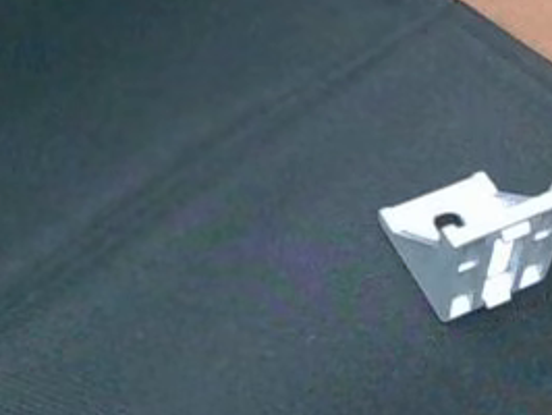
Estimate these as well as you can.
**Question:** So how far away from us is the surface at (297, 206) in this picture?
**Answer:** Approx. 0.249 m.

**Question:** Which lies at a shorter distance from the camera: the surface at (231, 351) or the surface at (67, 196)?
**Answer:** The surface at (231, 351).

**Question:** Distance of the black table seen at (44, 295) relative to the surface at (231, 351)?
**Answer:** Approx. 0.056 m.

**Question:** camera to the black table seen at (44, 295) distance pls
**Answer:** Approx. 0.238 m.

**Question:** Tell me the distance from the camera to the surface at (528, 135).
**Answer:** Approx. 0.259 m.

